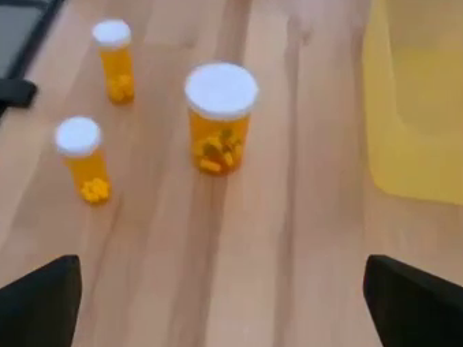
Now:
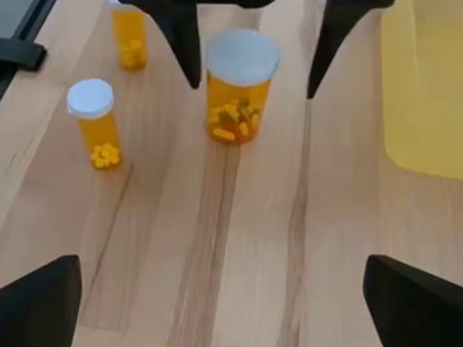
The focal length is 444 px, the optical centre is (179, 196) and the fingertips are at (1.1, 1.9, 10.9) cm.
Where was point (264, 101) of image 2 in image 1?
[245, 133]
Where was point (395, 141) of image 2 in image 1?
[380, 168]
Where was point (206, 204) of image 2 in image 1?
[195, 235]
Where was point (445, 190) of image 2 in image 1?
[430, 213]
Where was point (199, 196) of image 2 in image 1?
[187, 227]
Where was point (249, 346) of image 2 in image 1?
out of view
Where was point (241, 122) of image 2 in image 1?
[225, 152]
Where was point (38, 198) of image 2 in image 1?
[29, 235]
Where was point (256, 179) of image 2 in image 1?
[242, 208]
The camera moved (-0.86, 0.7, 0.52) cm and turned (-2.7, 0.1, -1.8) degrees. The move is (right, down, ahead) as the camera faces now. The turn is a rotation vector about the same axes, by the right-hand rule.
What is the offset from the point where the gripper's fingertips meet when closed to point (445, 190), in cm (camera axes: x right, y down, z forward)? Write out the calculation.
In image 1: (430, 213)
Lens distortion: small
With the camera's turn undone = (430, 213) rotated by (2.7, -0.1, 1.8) degrees = (428, 200)
Shift in x = 428 − 445 = -17 px
Pixels from centre = 428 − 179 = 249 px
Depth = (focal length × move right − pixels from centre × move ahead) ÷ shift = (444 × (-0.86) − 249 × 0.52) ÷ (-17) = (-381.84 − 129.48) ÷ (-17) = -511.32 ÷ (-17) = 30.1 cm
Right of the camera ≈ 18.3 cm
Down from the camera ≈ -0.4 cm
From the fingertips = (right, down, depth) − fingertips = (18.3, -0.4, 30.1) − (1.1, 1.9, 10.9) = (17.2, -2.3, 19.2) cm
Between the fingers? no
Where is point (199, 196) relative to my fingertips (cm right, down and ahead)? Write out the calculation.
In image 1: (187, 227)
Lens distortion: small, but the point shifts too little to triangulate reliably
Depth ≈ 29.0 cm
Right of the camera = (x − centre x) × depth ÷ focal length = (199 − 179) × 29.0 ÷ 444 = 1.3 cm
Down from the camera = (y − centre y) × depth ÷ focal length = (196 − 196) × 29.0 ÷ 444 = 0.0 cm
From the fingertips = (right, down, depth) − fingertips = (1.3, 0.0, 29.0) − (1.1, 1.9, 10.9) = (0.2, -1.9, 18.1) cm
Between the fingers? no
